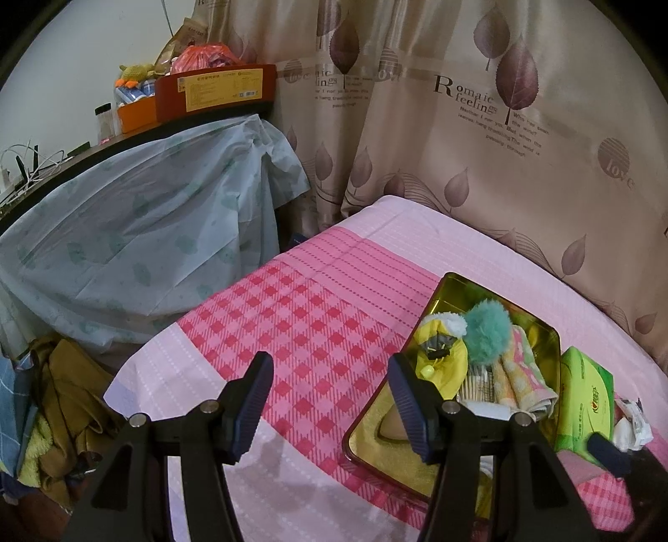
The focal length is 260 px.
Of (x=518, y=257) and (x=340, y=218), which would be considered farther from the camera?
(x=340, y=218)

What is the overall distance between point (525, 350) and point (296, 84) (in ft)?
2.579

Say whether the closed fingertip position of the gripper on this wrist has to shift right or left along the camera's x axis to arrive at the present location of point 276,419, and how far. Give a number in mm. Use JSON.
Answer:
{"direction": "left", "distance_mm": 46}

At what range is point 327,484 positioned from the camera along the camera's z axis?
15.9cm

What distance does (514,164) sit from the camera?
1.164 feet

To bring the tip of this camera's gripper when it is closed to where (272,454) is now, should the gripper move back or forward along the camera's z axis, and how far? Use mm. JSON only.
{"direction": "forward", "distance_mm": 44}

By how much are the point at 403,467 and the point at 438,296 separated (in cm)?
18.7

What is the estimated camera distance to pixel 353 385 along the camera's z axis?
0.229 meters

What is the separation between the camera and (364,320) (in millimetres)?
289

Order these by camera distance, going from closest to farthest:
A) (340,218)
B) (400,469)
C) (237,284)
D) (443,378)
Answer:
(400,469)
(443,378)
(237,284)
(340,218)

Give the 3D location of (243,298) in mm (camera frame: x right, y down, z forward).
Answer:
(-104, 14, 296)

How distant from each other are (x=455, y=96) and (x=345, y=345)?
1.633 ft

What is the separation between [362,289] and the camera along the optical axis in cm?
32.5

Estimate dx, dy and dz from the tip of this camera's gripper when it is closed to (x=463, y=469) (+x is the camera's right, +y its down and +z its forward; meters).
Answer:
(0.034, 0.012, -0.084)

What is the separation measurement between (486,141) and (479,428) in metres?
0.518

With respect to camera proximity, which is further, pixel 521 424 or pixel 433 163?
pixel 433 163

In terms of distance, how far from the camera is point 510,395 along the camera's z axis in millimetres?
183

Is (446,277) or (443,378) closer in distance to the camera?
(443,378)

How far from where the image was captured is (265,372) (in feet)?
0.345

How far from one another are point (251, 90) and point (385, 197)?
1.624 feet

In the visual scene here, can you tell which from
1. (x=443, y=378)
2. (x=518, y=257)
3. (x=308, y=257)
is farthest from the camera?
(x=518, y=257)

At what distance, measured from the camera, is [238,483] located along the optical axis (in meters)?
0.151

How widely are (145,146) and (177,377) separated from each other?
0.534 meters

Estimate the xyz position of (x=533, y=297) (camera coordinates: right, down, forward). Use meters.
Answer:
(0.348, 0.018, 0.337)

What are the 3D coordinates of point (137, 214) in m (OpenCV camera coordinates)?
(-0.475, -0.178, 0.483)

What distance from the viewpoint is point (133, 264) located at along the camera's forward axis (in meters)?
0.518

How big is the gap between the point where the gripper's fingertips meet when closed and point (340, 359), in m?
0.125
